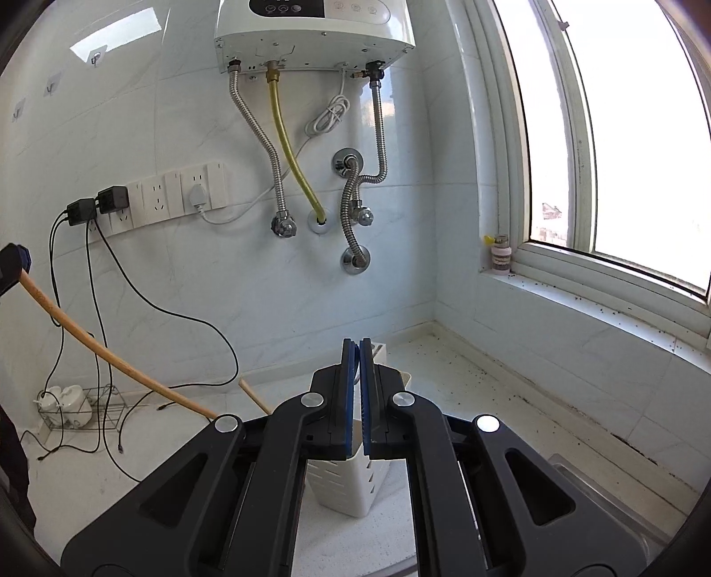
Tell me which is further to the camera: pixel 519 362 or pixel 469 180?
pixel 469 180

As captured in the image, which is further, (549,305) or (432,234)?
(432,234)

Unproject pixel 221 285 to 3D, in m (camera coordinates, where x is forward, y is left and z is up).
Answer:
(0.504, 0.265, -0.008)

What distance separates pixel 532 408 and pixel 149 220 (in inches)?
32.54

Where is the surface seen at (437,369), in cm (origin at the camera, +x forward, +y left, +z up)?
(58.8, -19.4, -20.4)

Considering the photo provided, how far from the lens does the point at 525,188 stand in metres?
0.458

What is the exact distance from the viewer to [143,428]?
0.405m

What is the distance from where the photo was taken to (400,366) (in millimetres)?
614

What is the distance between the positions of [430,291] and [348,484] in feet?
1.798

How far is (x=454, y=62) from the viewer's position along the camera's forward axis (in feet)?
1.373

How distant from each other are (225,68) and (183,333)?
1.763 ft

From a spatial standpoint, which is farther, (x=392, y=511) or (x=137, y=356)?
(x=137, y=356)

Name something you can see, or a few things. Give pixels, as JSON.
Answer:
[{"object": "speckled white desk", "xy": [356, 546]}]

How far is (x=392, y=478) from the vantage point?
33.5 centimetres

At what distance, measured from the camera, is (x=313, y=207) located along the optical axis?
0.503 metres

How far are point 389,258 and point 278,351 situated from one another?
0.334 metres

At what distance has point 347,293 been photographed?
2.016 feet

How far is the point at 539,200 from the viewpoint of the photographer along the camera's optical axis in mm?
453
